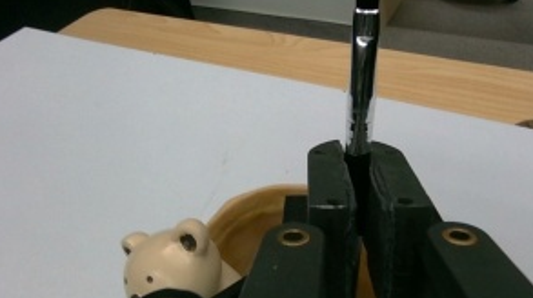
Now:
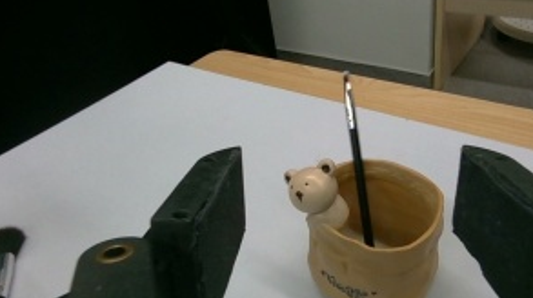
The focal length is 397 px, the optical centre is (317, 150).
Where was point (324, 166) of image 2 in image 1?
[184, 236]
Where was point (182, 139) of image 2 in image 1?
[33, 140]
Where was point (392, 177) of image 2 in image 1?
hidden
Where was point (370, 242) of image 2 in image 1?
out of view
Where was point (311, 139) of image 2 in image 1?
[216, 127]
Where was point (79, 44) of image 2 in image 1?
out of view
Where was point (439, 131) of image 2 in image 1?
[386, 105]
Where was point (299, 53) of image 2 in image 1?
[221, 9]
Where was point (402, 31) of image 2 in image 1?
out of view
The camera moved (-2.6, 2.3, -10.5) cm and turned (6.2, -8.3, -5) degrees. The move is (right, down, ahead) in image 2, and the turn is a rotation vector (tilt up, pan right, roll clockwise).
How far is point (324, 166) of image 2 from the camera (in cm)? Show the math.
Match in image 1: (184, 236)
Lens distortion: small
With the camera's turn undone = (184, 236) rotated by (-6.2, 8.3, 5) degrees = (234, 268)
Parallax in y = 268 - 166 = 102 px
Pixels from centre = 268 - 150 = 118 px
Depth = (focal length * move down - pixels from centre * move ahead) / parallax = (397 * 2.3 - 118 * (-10.5)) / 102 = (913.1 - (-1239)) / 102 = 2152.1 / 102 = 21.1 cm
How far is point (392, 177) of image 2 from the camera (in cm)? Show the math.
Match in image 1: hidden, so can't triangulate
Estimated depth ~ 24.9 cm
